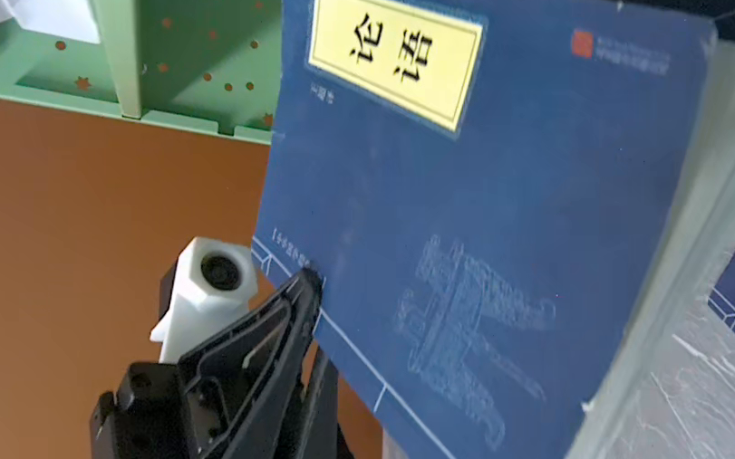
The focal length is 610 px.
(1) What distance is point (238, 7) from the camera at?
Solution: about 0.501 m
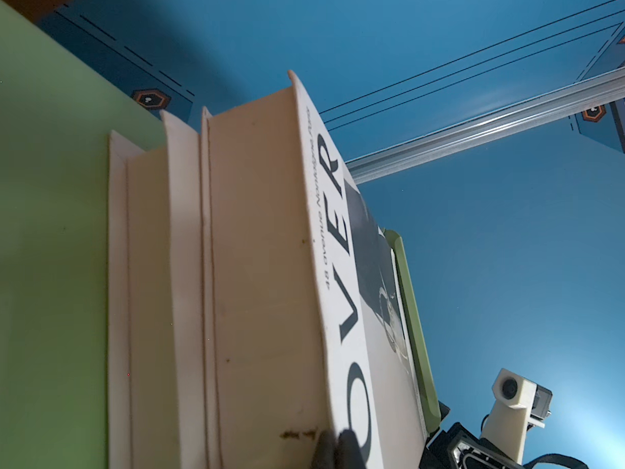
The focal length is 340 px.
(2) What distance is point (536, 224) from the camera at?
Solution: about 0.704 m
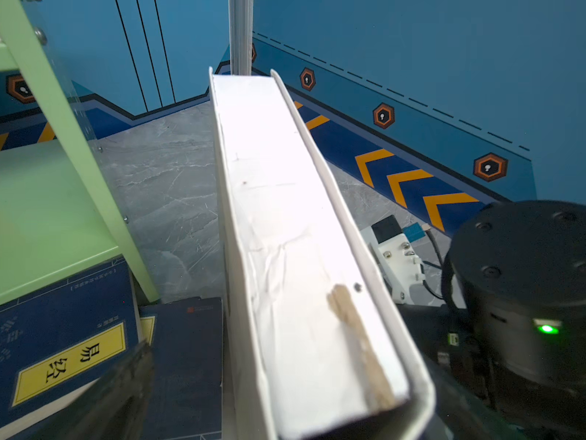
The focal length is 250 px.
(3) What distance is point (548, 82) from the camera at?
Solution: about 0.350 m
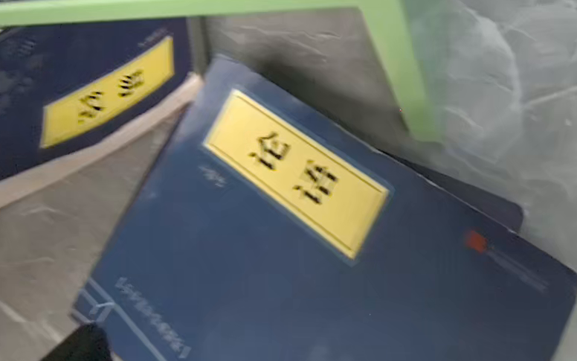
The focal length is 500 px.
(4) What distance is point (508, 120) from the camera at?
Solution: about 0.227 m
